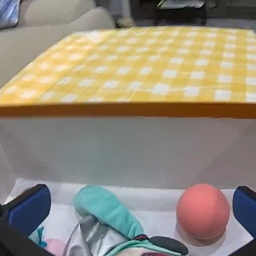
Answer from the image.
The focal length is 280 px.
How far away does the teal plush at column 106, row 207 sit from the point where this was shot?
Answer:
9.8 in
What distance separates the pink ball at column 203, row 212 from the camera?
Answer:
8.9 in
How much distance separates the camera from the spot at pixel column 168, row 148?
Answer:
10.7 in
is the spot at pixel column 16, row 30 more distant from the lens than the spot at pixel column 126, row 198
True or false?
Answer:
True
